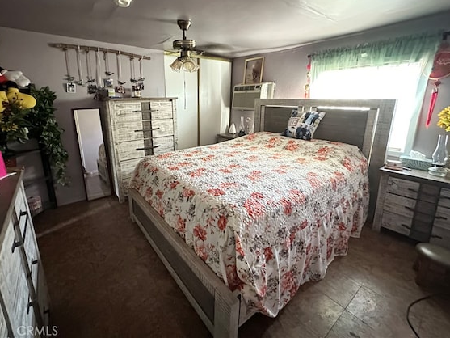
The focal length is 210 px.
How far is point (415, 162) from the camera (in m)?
2.076
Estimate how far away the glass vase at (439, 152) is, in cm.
192.9
